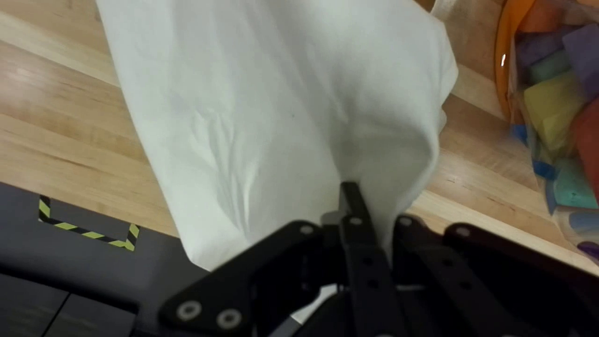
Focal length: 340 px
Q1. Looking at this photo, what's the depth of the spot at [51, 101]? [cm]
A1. 33.4

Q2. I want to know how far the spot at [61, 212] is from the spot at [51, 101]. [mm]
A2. 1714

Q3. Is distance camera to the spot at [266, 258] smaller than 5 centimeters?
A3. No.

